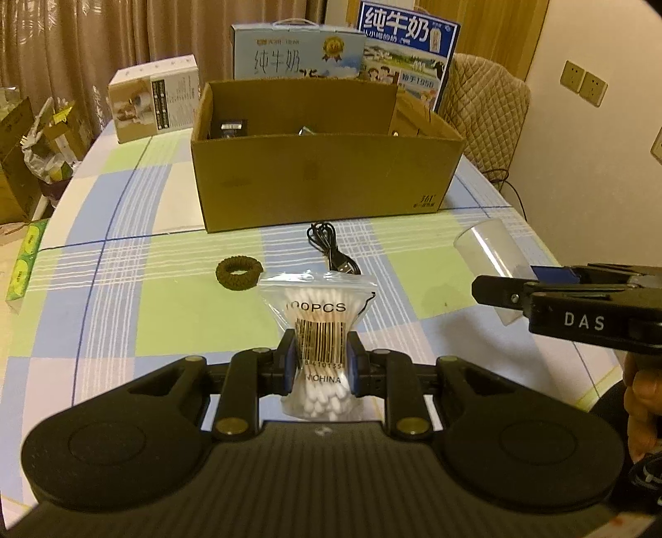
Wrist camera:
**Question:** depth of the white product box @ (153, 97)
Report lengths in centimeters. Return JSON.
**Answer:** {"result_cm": 46.2}

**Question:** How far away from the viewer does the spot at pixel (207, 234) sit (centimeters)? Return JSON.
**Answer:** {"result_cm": 36.5}

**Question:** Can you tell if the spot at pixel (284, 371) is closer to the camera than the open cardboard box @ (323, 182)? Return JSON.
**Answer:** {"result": true}

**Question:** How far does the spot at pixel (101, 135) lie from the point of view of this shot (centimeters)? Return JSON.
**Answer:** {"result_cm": 51.8}

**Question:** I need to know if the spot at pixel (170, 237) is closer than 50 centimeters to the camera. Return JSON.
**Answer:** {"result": true}

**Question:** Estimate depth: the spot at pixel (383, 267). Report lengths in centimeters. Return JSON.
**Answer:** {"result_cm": 36.2}

